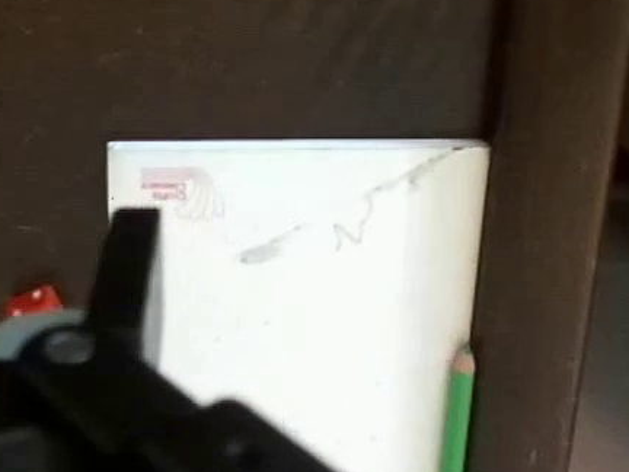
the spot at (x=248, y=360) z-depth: 36.9 cm.
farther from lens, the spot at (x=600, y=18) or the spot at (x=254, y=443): The spot at (x=600, y=18).
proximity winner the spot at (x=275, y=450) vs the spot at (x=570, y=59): The spot at (x=275, y=450).
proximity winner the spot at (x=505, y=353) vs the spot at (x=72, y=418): The spot at (x=72, y=418).
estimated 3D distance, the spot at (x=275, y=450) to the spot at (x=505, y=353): 28.7 cm.
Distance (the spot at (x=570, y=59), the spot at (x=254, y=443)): 26.0 cm.
